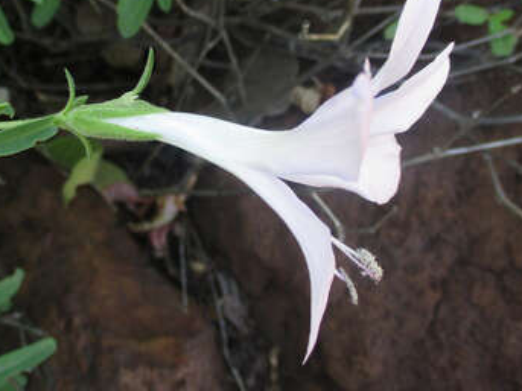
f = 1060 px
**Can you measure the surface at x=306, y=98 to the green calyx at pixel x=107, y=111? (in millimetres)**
94 mm

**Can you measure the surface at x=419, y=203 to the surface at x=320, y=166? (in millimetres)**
100 mm

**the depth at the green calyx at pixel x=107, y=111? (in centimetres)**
15 cm

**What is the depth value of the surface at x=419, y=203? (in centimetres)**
22 cm

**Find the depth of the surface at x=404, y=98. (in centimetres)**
13 cm

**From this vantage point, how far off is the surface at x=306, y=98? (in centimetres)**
23 cm

